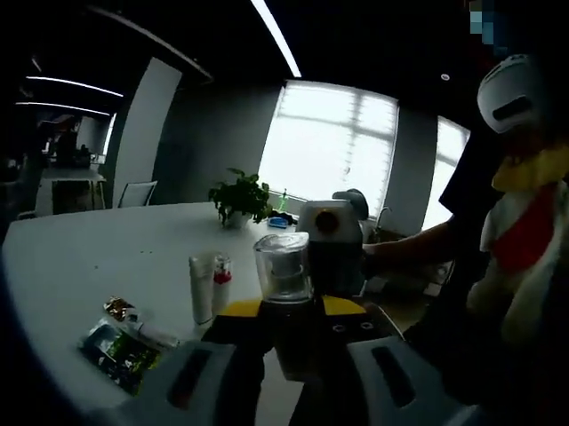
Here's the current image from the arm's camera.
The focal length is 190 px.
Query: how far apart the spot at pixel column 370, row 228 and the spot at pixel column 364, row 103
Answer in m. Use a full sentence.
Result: distance from the spot at pixel column 370, row 228 to the spot at pixel column 364, row 103 is roughly 1.73 m
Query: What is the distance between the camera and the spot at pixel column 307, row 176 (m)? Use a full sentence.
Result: From the look of it, the spot at pixel column 307, row 176 is 2.51 m from the camera.
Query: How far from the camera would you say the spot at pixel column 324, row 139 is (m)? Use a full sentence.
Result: From where the picture was taken, the spot at pixel column 324, row 139 is about 2.39 m away.
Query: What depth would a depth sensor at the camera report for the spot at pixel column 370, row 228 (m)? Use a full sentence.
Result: Looking through the camera, the spot at pixel column 370, row 228 is about 2.24 m away.
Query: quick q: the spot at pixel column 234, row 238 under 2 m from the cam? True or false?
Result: True.
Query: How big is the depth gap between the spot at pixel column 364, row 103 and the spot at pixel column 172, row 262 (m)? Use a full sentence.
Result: Compared with the spot at pixel column 172, row 262, the spot at pixel column 364, row 103 is farther from the lens by 1.62 m.
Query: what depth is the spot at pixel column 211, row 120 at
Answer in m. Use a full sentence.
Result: The image puts the spot at pixel column 211, row 120 at a depth of 2.73 m.
